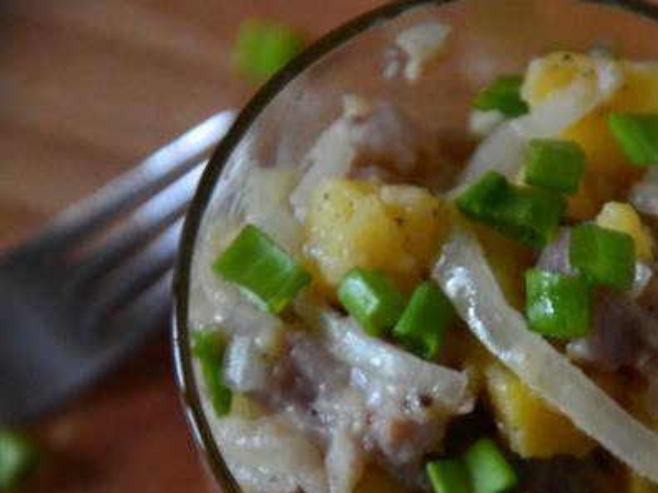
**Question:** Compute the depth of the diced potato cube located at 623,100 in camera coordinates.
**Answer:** roughly 24.2 centimetres

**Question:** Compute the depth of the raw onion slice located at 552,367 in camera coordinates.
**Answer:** roughly 22.2 centimetres

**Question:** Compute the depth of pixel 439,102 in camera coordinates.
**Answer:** roughly 27.1 centimetres

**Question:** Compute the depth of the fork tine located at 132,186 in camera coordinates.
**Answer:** roughly 28.7 centimetres

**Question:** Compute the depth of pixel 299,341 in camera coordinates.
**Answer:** roughly 22.9 centimetres

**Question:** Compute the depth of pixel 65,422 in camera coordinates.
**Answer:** roughly 28.0 centimetres

